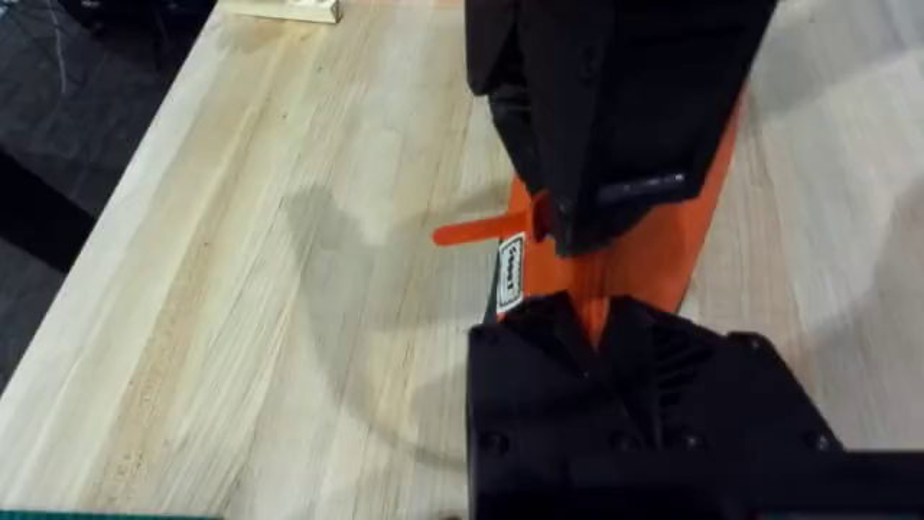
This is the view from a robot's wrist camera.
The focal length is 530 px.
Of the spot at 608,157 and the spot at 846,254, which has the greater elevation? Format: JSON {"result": "spot at 608,157"}
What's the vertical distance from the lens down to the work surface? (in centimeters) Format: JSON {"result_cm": 26.4}
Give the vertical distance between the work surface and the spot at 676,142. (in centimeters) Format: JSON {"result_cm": 16.5}
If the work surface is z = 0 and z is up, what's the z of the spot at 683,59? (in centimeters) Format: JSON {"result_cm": 18.7}
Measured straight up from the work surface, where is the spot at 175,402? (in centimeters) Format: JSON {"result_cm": 0.0}
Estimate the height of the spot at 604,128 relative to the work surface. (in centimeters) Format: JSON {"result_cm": 17.7}
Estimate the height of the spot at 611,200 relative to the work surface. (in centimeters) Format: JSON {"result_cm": 15.5}
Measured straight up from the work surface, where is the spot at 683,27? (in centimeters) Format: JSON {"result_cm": 19.4}
